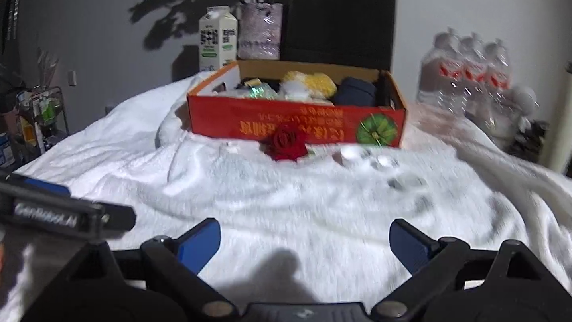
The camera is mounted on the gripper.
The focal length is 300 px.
> how wide would u say the red rose located at (x=286, y=144) is
Give it in centimeters.
4.9 cm
> What's the depth to the milk carton in centimeters?
65.5 cm
